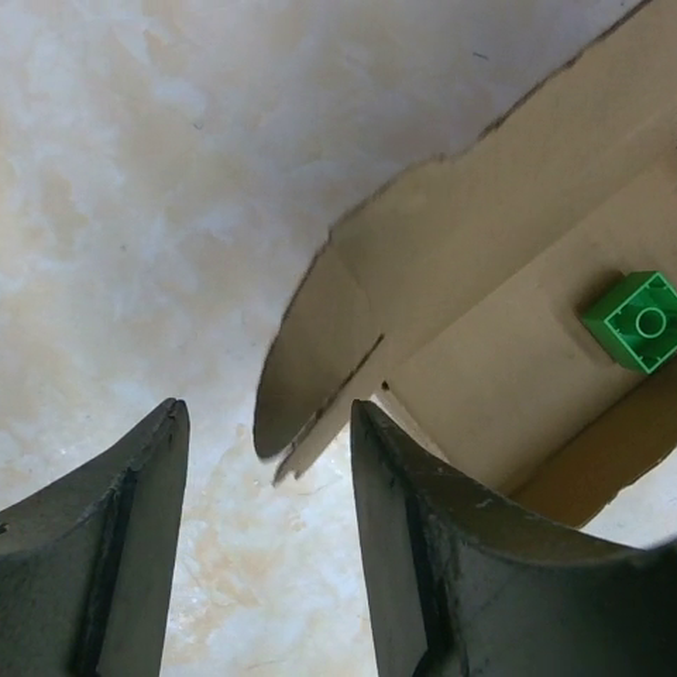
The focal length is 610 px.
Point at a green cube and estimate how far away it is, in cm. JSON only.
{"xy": [642, 323], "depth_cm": 26.9}
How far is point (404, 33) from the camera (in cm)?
26.7
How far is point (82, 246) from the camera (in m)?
0.273
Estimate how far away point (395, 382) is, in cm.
28.2
